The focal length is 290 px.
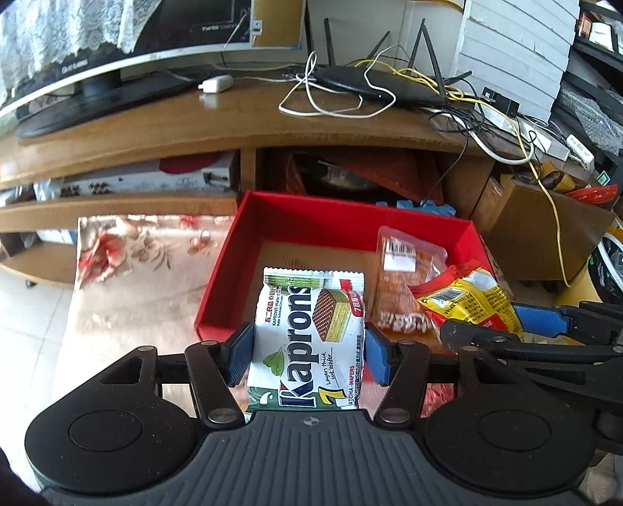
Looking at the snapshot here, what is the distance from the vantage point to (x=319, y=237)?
1.191 feet

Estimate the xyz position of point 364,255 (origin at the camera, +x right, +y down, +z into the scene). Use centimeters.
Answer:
(6.7, -0.9, 36.4)

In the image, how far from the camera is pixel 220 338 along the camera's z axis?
0.691 feet

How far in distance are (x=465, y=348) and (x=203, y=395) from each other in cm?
8.9

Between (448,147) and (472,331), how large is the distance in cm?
31.9

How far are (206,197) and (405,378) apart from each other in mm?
331

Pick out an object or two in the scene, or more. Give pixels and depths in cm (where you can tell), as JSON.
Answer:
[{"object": "wooden TV stand", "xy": [218, 125], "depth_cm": 32.0}, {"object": "floral cloth", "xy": [129, 269], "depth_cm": 31.7}, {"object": "clear-wrapped orange pastry pack", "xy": [405, 280]}, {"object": "red box", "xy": [222, 280], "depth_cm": 25.8}, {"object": "router", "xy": [382, 84]}]

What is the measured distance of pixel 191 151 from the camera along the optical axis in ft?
0.979

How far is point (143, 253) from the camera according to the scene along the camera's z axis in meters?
0.337

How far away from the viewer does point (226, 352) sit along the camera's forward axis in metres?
0.105

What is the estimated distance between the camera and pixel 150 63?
1.722 feet

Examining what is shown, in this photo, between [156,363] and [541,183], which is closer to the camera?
[156,363]

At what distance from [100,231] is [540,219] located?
0.732m

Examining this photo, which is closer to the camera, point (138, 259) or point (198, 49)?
point (138, 259)

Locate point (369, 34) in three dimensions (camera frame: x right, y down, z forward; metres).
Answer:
(0.139, -0.545, 0.528)

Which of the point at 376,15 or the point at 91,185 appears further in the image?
the point at 376,15

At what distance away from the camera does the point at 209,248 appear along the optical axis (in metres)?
0.355

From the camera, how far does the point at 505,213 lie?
0.406 m
